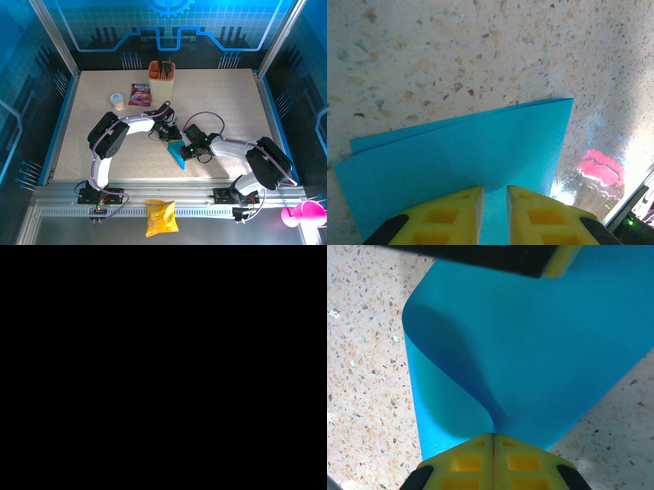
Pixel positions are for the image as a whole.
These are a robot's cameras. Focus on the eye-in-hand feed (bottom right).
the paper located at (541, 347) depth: 0.084 metres
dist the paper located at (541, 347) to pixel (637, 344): 0.035 metres
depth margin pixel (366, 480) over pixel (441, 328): 0.042 metres
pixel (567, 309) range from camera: 0.079 metres
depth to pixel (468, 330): 0.094 metres
